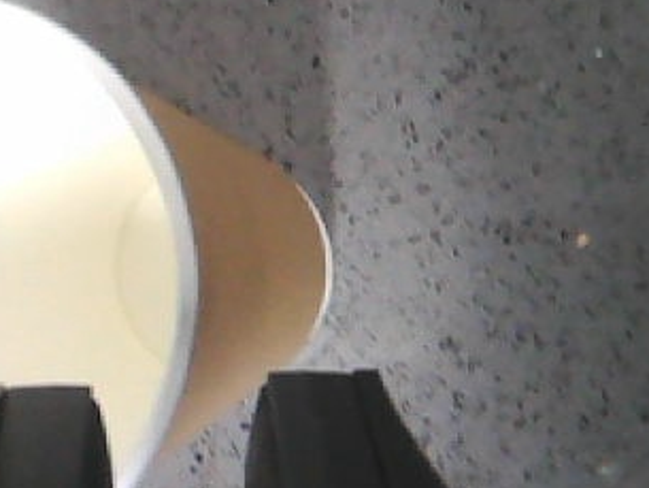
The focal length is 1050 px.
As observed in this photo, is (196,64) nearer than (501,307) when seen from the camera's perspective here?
No

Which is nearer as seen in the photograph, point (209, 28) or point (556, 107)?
point (556, 107)

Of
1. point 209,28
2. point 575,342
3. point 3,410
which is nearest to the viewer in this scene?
point 3,410

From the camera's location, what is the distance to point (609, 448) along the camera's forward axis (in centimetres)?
25.4

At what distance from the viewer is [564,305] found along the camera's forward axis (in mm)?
257

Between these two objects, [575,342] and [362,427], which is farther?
[575,342]

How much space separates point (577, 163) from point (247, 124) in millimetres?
82

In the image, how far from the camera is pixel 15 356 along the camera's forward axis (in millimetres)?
220

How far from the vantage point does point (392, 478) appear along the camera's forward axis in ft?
0.326

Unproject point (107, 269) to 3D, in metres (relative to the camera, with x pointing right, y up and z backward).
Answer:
(-0.056, -0.007, -0.271)

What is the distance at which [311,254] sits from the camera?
0.243 metres

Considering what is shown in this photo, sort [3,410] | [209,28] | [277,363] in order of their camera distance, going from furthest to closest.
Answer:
[209,28] → [277,363] → [3,410]

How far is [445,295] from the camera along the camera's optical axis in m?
0.265

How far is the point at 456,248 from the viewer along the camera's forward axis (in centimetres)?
26.5

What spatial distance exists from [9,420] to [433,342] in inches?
6.86

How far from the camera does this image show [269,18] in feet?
0.911

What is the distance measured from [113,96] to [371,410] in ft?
0.198

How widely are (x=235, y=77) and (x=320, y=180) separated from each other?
0.037 meters

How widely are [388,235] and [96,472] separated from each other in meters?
0.175

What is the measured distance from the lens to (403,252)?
0.268 metres

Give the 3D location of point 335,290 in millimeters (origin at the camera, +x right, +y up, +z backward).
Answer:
(3, -12, -271)

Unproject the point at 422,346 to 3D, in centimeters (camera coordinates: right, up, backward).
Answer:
(2.4, -2.5, -26.7)

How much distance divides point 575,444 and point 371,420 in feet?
0.522
